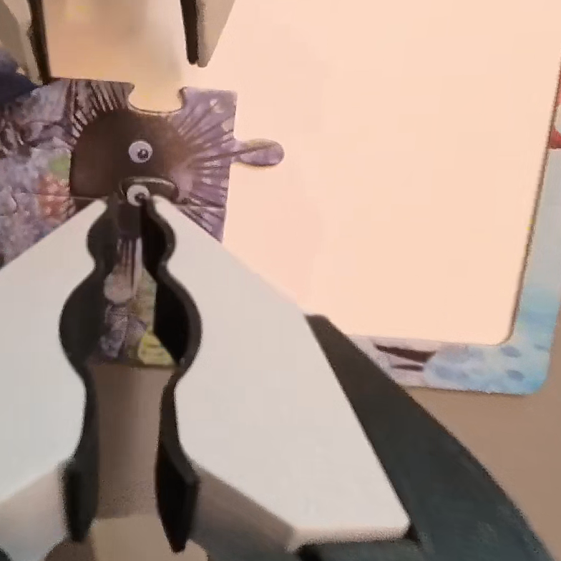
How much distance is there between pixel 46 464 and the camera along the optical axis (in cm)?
6.6

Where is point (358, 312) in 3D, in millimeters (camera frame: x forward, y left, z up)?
(193, -21, -9)

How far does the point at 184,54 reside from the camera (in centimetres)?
16.4

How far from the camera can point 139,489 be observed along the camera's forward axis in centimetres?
18.5

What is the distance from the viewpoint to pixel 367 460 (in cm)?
7.7

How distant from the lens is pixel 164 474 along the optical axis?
7.6 cm

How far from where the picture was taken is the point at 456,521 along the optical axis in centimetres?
7.3

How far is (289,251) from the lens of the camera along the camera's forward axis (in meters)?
0.183

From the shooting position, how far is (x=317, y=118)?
178 mm

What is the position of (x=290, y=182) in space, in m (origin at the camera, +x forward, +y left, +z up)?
(0.179, -0.001, 0.030)

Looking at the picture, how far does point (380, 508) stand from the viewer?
7.2cm

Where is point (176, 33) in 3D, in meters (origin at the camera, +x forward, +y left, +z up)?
(0.162, 0.031, 0.072)
